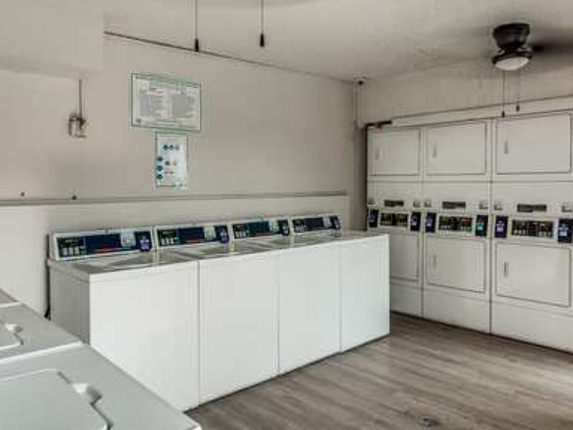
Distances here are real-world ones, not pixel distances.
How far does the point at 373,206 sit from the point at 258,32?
7.62 feet

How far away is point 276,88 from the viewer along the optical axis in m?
4.24

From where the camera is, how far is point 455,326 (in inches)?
172

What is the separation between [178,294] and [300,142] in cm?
219

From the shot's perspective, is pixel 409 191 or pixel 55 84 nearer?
pixel 55 84

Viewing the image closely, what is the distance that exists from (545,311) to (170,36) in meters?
3.50

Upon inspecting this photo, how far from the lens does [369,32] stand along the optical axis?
326 cm

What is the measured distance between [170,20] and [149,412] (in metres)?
2.56

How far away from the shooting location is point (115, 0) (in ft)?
8.54

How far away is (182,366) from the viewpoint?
2794 millimetres

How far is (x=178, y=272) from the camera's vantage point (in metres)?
2.76

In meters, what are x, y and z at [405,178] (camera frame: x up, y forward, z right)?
(0.36, 4.64, 1.15)

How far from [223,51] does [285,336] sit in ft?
7.17

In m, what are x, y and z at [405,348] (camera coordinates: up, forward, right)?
(-1.04, 3.83, 0.93)

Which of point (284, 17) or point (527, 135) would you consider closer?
point (284, 17)

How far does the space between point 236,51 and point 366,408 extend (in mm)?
2680

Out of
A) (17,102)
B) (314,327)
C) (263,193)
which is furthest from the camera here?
(263,193)

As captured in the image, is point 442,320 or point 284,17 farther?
point 442,320

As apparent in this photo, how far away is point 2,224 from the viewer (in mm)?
2770

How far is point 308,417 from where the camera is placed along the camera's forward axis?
2739 millimetres

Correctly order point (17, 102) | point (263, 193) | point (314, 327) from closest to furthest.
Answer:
point (17, 102) → point (314, 327) → point (263, 193)

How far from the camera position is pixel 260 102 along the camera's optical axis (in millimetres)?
4117

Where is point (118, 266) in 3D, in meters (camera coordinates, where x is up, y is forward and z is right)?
(-0.29, 2.69, -0.94)
